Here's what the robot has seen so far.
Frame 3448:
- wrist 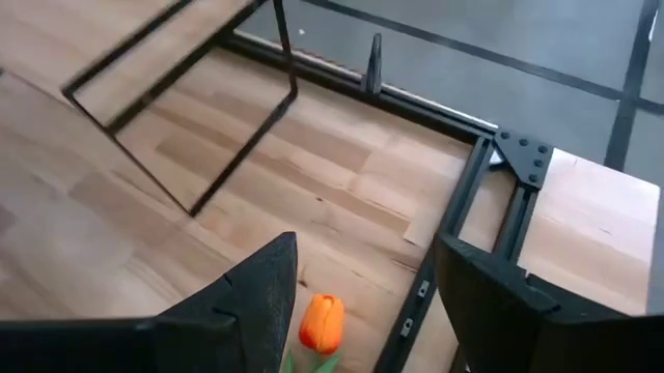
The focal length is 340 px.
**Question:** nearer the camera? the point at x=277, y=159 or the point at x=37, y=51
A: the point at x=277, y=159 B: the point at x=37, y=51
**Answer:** B: the point at x=37, y=51

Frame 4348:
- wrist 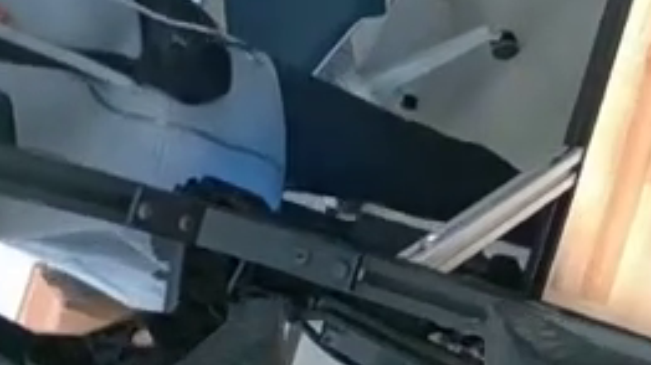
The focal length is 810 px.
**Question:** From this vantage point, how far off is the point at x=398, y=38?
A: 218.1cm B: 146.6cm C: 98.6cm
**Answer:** A: 218.1cm

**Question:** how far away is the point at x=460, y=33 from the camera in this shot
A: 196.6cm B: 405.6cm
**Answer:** A: 196.6cm

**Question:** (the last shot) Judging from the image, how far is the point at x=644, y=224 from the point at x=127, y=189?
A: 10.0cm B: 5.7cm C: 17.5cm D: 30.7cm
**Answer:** D: 30.7cm

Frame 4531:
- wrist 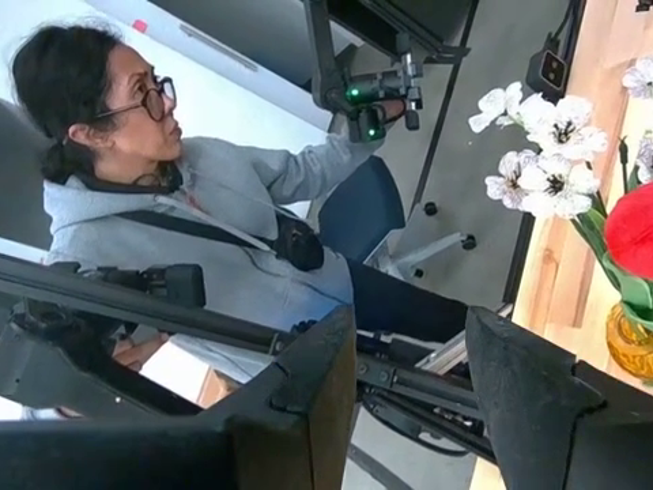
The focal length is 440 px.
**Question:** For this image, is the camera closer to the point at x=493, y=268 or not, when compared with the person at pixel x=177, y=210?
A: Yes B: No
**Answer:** B: No

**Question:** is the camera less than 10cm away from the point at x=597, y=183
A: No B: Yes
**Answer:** A: No

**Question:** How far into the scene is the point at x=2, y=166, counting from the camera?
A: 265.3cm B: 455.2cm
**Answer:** A: 265.3cm

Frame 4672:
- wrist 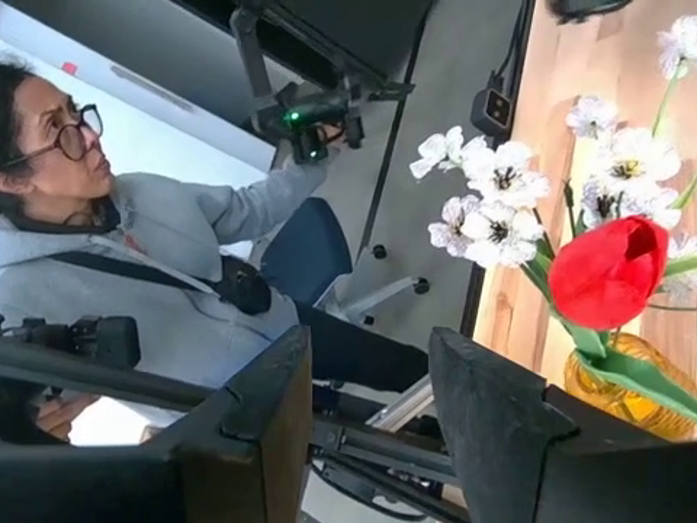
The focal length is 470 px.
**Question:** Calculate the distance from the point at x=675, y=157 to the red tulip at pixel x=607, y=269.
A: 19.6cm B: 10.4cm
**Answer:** B: 10.4cm

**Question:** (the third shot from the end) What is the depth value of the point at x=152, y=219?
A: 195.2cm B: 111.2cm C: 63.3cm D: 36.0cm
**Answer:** D: 36.0cm

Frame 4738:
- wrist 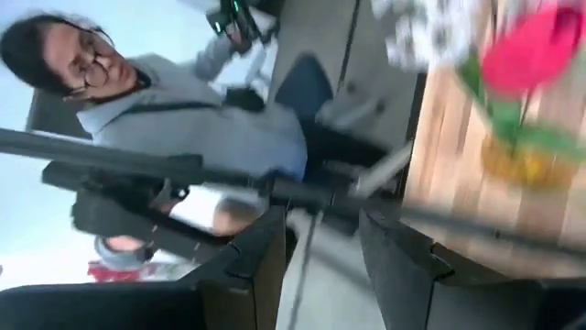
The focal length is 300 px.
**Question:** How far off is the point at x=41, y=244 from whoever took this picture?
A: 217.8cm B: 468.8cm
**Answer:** A: 217.8cm

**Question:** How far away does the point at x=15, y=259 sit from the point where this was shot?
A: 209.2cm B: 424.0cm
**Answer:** A: 209.2cm

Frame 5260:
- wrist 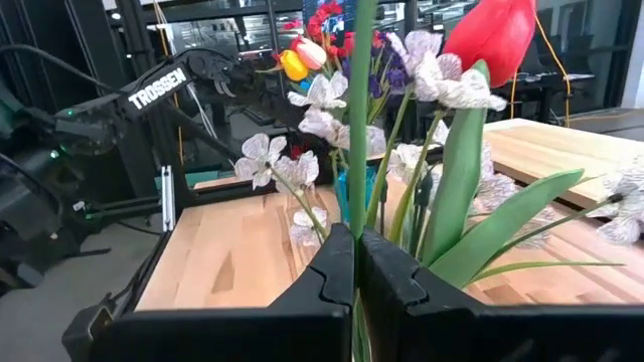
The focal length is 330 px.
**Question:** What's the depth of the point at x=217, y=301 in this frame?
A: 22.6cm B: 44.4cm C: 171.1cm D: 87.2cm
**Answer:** B: 44.4cm

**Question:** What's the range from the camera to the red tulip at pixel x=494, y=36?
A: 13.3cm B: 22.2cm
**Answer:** A: 13.3cm

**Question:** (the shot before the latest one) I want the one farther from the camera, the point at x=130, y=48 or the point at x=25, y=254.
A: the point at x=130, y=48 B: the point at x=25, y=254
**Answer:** A: the point at x=130, y=48

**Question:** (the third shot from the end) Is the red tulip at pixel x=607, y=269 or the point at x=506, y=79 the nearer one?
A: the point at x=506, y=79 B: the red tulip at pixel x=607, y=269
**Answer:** B: the red tulip at pixel x=607, y=269

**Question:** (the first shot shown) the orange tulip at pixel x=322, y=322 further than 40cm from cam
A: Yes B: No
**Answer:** B: No

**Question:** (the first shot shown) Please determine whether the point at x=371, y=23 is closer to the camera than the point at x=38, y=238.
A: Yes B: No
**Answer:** B: No

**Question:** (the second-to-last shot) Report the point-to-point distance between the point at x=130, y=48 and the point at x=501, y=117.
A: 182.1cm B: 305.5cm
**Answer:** B: 305.5cm

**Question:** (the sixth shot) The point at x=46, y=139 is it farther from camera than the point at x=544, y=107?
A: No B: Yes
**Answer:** A: No

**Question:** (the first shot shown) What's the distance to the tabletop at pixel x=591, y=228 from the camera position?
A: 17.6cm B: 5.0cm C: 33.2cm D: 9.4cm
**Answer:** C: 33.2cm

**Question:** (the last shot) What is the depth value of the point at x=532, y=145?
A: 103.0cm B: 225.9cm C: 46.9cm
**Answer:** C: 46.9cm

